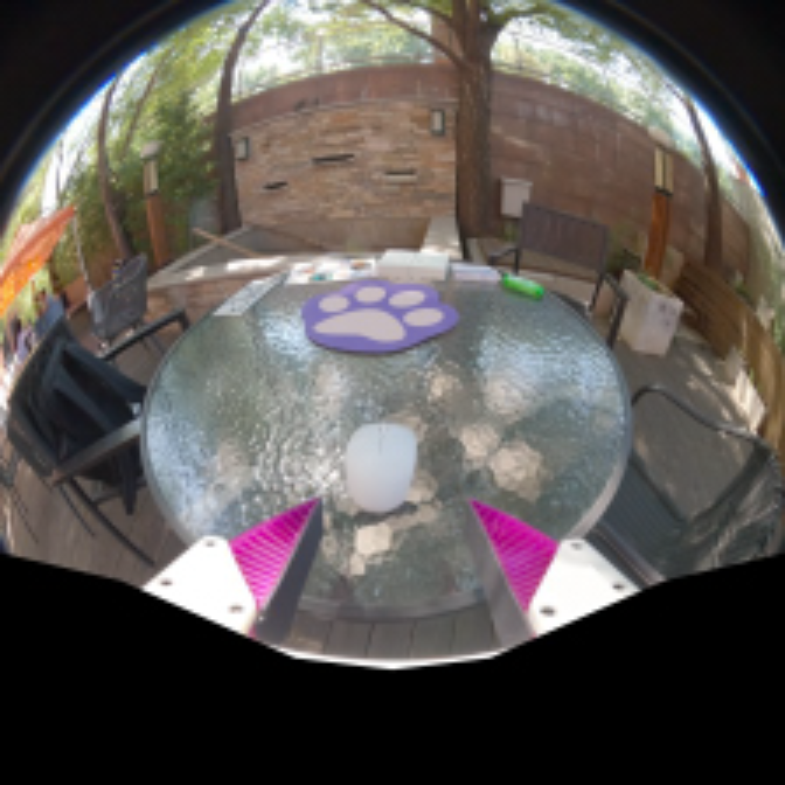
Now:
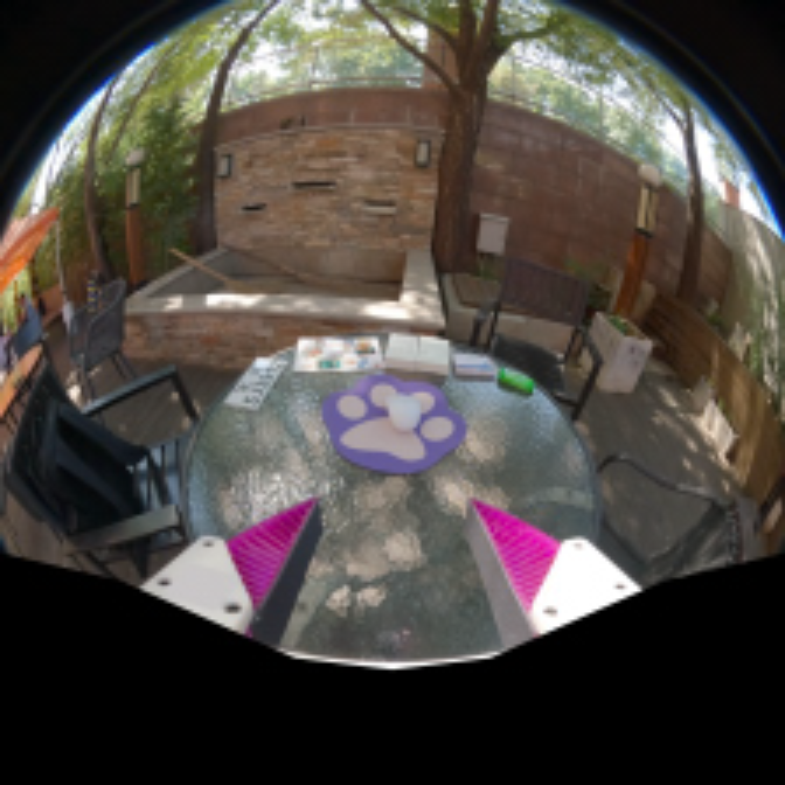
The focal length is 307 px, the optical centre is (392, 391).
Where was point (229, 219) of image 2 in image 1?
[251, 198]
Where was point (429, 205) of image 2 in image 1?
[449, 170]
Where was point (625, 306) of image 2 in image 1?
[653, 266]
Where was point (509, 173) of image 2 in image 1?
[527, 140]
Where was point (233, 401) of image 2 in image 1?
[220, 312]
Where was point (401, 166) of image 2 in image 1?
[417, 135]
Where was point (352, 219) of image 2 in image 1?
[373, 188]
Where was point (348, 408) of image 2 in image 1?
[330, 304]
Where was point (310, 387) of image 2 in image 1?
[297, 294]
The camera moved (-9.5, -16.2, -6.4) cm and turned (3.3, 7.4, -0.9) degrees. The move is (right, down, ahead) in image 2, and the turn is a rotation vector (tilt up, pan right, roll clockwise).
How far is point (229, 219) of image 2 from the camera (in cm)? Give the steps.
In image 1: (251, 198)
Lens distortion: too large to triangulate
Depth by eye ≈ 283.2 cm
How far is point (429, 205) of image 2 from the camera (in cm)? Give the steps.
In image 1: (449, 170)
Lens distortion: too large to triangulate
Depth by eye ≈ 270.1 cm
